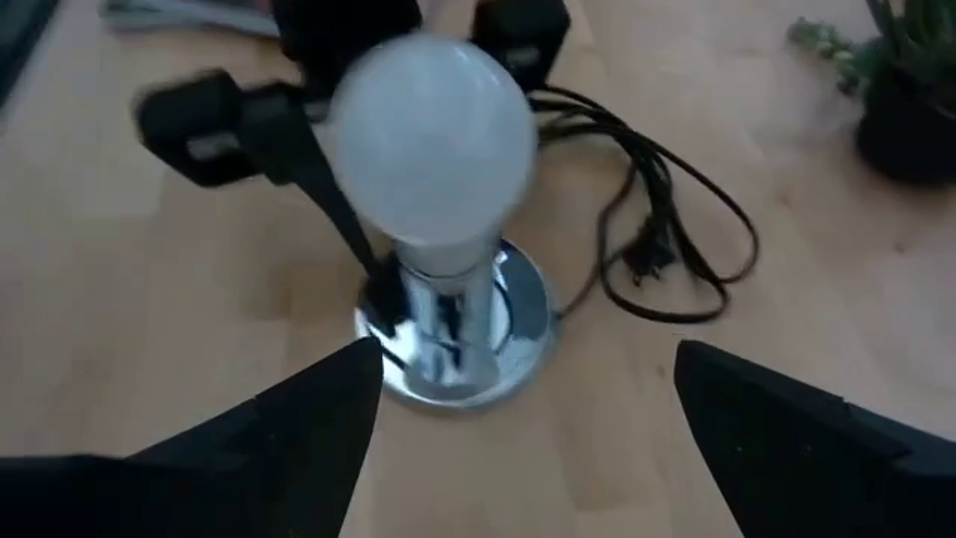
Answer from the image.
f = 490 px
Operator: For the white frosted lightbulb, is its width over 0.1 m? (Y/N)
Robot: N
